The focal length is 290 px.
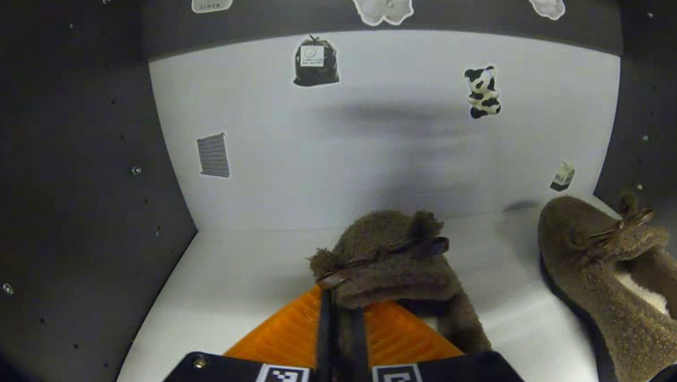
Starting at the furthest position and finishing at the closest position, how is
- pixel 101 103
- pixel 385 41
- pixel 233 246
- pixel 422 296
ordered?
pixel 233 246
pixel 385 41
pixel 101 103
pixel 422 296

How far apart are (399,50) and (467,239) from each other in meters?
0.210

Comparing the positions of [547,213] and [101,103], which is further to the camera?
[547,213]

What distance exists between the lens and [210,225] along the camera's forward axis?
30.6 cm

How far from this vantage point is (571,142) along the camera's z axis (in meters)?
0.238

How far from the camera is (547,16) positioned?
166 mm

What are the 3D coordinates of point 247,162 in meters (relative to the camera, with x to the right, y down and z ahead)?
(-0.087, -0.030, 0.264)

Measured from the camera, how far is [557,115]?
0.729 feet

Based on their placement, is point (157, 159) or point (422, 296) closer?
point (422, 296)

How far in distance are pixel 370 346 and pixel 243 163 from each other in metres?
0.223

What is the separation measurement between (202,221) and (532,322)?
1.126ft

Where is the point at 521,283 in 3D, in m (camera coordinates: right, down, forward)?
(0.158, 0.096, 0.204)

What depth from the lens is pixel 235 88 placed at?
0.731 feet

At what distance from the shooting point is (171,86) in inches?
8.59

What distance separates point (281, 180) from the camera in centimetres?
27.4

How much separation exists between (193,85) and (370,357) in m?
0.260

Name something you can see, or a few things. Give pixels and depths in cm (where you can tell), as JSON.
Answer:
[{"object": "fuzzy brown shoe", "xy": [388, 262]}, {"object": "white bottom shelf", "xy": [217, 287], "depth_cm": 23.5}]

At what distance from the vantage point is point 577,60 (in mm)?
186
